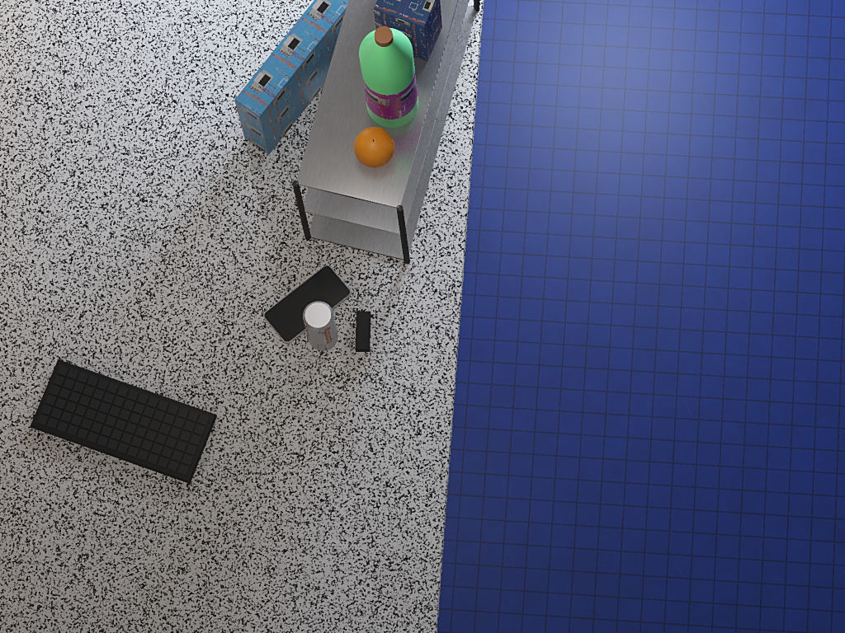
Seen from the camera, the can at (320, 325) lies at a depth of 5.34 metres.
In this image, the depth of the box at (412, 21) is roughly 5.16 metres.
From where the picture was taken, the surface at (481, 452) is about 6.12 metres away.
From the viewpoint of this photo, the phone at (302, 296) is 5.49 metres away.
